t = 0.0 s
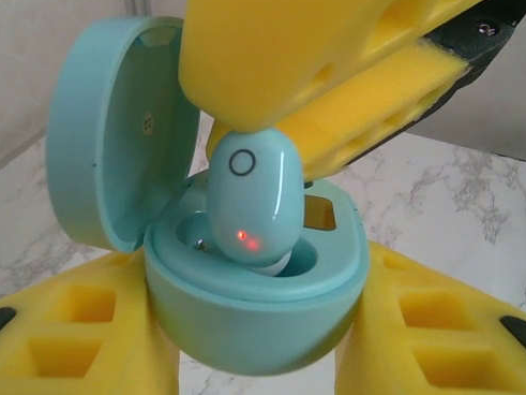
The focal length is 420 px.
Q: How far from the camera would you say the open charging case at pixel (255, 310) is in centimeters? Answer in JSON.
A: {"answer_cm": 6.3}
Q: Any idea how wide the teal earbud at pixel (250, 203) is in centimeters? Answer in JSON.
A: {"answer_cm": 1.5}
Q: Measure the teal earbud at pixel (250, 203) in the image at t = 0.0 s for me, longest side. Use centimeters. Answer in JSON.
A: {"answer_cm": 2.2}
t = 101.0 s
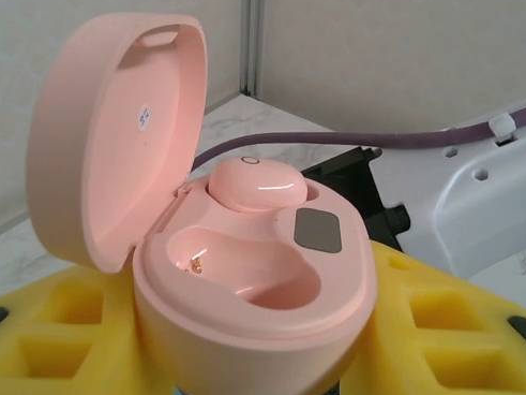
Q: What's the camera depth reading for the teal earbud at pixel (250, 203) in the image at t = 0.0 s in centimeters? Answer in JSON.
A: {"answer_cm": 6.3}
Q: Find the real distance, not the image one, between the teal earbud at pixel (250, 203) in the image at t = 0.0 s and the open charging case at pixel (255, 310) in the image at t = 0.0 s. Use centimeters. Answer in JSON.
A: {"answer_cm": 1.6}
